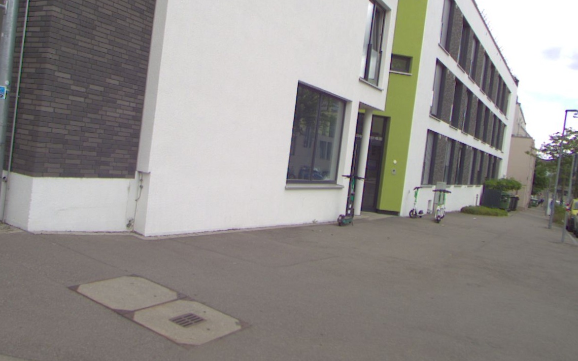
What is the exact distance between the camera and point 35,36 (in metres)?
5.81

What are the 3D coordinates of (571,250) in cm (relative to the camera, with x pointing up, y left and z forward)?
(-204, -858, 1631)

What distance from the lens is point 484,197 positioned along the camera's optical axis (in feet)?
122

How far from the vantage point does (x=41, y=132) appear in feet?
18.9

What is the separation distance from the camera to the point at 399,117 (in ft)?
62.8

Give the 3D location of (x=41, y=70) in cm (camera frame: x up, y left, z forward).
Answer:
(127, 298, 574)

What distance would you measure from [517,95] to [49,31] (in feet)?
170

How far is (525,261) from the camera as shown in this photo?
11.9 metres

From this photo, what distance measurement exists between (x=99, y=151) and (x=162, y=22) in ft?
6.83

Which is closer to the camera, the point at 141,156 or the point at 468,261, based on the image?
the point at 141,156

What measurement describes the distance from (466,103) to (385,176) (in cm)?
1326

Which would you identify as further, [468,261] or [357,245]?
[468,261]

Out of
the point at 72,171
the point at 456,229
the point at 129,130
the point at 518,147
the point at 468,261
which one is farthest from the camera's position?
the point at 518,147

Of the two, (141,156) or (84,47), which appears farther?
(141,156)

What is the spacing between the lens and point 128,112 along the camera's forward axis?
22.8 ft

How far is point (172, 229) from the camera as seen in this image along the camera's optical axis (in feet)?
25.6

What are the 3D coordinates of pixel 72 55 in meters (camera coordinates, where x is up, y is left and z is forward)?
(1.50, 2.70, 5.96)

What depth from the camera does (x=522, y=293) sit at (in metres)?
8.05

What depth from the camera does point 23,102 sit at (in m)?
5.92

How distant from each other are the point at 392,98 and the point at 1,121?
1533 cm

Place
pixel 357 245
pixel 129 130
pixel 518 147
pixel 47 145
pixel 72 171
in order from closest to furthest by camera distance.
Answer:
pixel 47 145 < pixel 72 171 < pixel 129 130 < pixel 357 245 < pixel 518 147

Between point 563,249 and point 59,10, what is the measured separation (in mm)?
15886

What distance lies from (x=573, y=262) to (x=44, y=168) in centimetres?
1261
